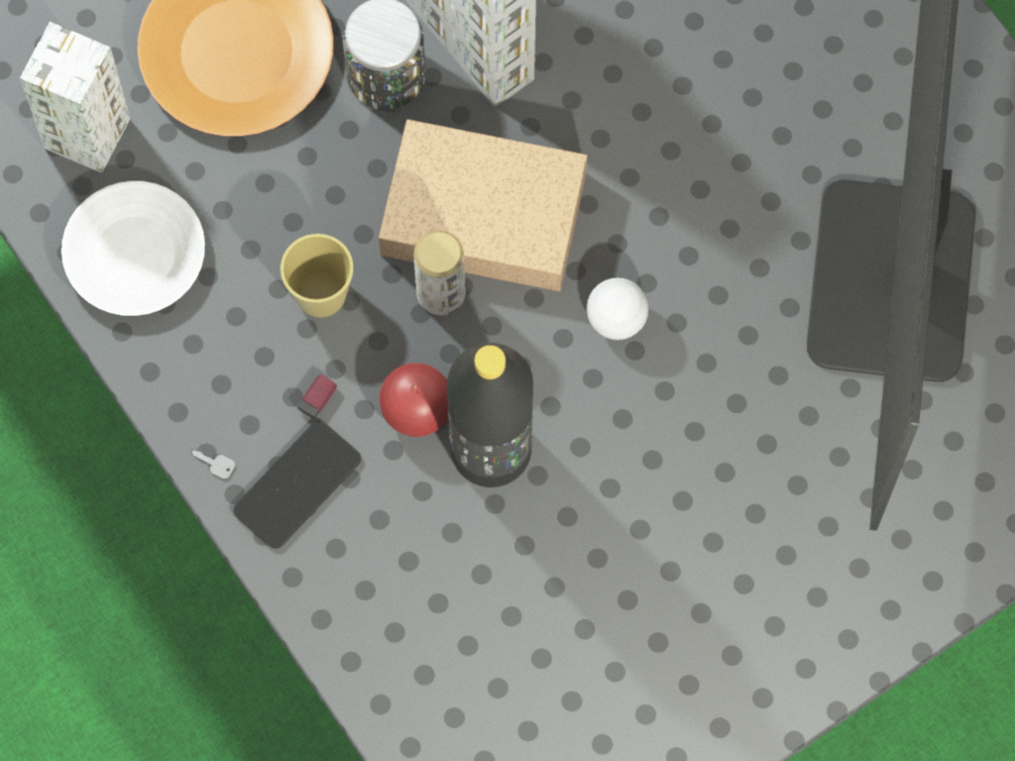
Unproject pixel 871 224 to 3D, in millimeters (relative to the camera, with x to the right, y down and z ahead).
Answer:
(402, -172, 3780)

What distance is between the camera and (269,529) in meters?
3.675

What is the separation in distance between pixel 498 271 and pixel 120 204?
42.5cm

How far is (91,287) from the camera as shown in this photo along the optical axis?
3751 mm

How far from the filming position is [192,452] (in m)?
3.707

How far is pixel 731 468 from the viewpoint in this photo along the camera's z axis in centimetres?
370.5

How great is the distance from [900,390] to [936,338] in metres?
0.362

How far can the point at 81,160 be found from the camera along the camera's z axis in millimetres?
3795

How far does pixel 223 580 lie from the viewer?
432.6 cm

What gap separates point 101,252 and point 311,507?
377mm

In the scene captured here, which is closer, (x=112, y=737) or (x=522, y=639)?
(x=522, y=639)

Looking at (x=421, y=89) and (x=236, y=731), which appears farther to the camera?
(x=236, y=731)

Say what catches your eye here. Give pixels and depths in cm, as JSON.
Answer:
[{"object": "phone", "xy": [297, 485], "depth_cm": 369.1}, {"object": "key", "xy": [217, 465], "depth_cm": 370.2}]

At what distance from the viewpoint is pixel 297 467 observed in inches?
145.53

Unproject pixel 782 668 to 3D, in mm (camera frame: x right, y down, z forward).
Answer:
(292, 306, 3638)

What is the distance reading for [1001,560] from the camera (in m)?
3.674

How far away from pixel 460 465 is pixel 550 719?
289 millimetres
